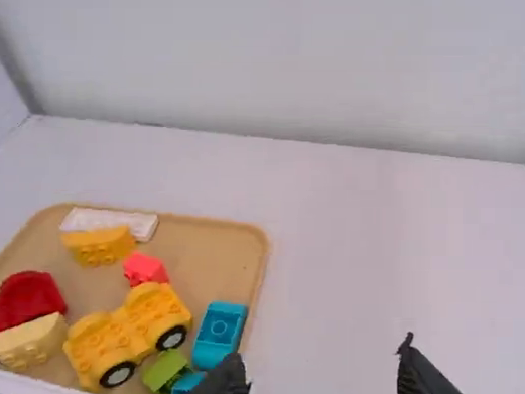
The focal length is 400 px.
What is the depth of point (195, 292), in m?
0.388
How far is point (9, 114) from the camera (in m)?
0.545
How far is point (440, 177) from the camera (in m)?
0.519
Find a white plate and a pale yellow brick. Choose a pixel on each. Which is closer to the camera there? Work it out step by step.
White plate: pixel (109, 221), depth: about 42.9 cm
Pale yellow brick: pixel (28, 343), depth: about 31.7 cm
Comparison: 31.7 < 42.9
Closer to the camera: pale yellow brick
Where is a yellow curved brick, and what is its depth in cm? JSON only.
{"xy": [99, 246], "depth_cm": 38.7}
